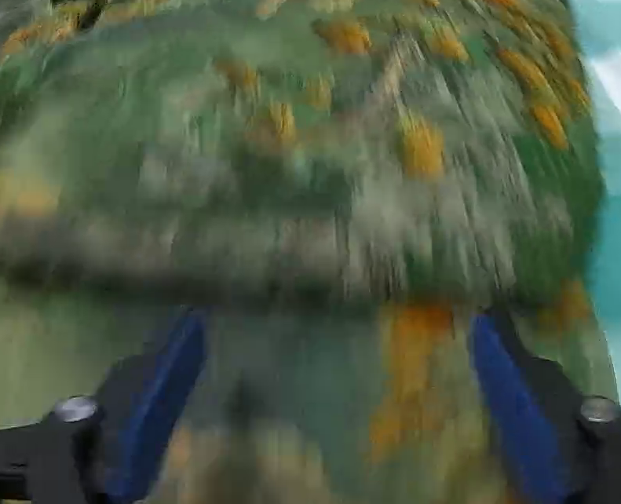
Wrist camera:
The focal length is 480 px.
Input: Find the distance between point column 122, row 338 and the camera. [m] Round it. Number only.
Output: 0.16
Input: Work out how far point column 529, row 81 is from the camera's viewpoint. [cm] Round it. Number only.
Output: 18
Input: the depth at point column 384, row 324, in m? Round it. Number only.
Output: 0.15
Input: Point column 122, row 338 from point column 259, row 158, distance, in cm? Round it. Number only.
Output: 8
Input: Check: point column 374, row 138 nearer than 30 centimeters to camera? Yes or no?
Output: yes
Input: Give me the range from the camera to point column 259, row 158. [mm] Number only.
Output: 172
